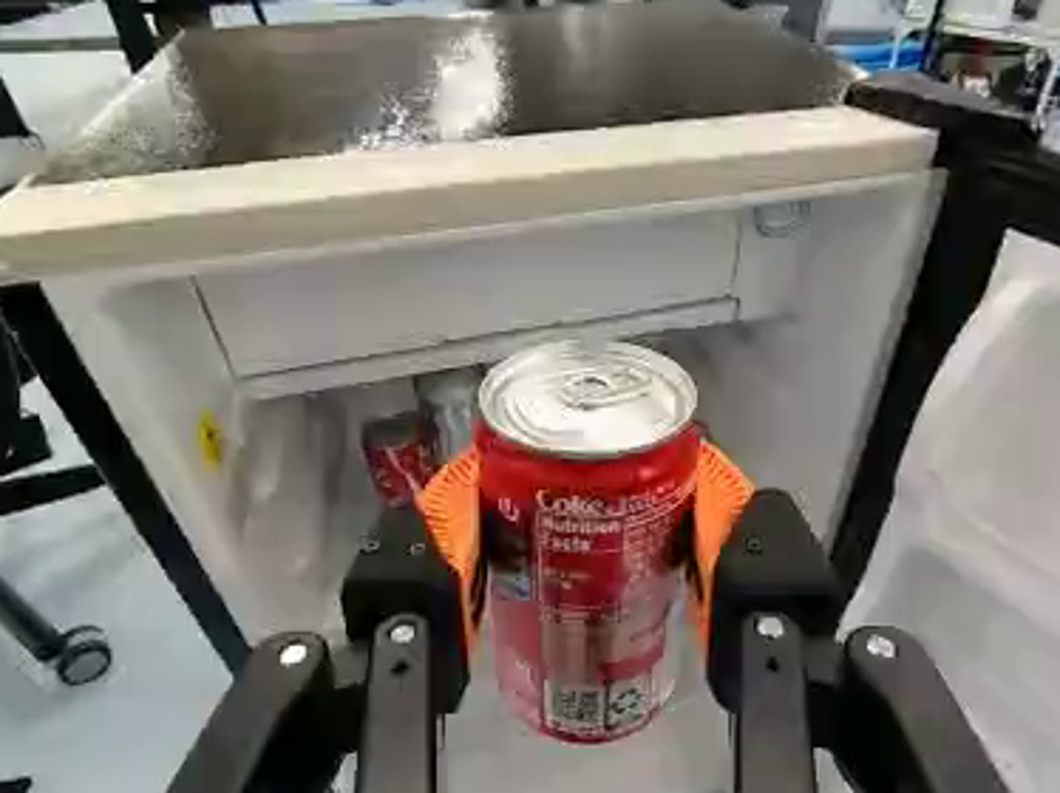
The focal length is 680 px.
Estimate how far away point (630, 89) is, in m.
0.401
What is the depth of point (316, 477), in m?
0.595
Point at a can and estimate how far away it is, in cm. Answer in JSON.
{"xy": [590, 440], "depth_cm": 15.4}
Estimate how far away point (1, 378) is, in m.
0.727
